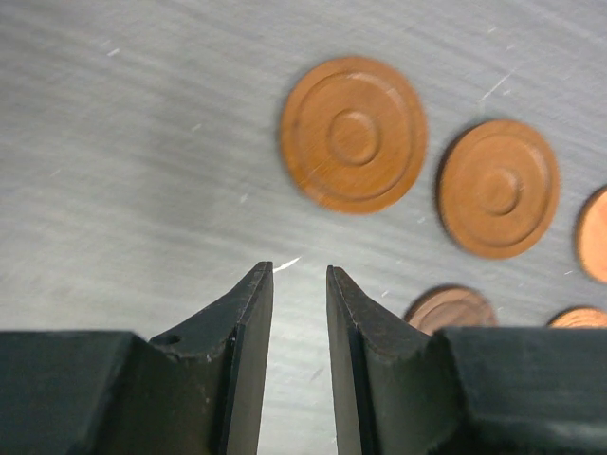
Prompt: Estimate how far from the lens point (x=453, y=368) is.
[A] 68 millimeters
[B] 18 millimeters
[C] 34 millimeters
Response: [C] 34 millimeters

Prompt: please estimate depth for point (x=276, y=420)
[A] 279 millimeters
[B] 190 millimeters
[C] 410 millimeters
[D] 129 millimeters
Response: [A] 279 millimeters

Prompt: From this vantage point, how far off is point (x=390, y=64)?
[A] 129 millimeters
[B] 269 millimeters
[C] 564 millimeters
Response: [B] 269 millimeters

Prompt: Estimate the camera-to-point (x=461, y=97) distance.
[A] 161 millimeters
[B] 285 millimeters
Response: [B] 285 millimeters

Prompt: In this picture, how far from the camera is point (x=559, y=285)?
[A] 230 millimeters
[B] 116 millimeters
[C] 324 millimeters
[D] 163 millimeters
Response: [C] 324 millimeters

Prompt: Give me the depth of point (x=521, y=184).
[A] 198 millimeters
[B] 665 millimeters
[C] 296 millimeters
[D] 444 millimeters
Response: [C] 296 millimeters

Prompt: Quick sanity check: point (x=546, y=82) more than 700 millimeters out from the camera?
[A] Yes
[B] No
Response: [B] No

